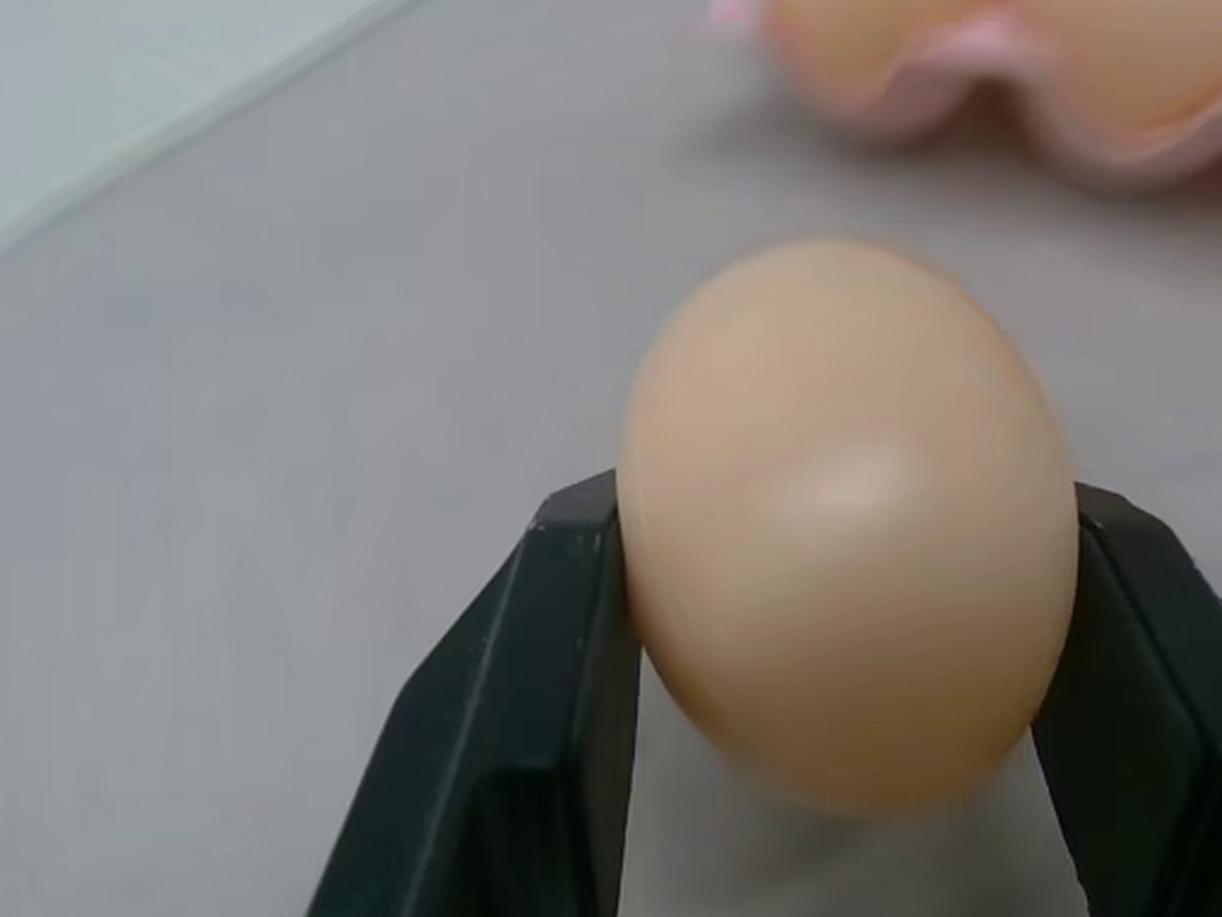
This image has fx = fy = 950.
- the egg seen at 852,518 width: 0.036 m.
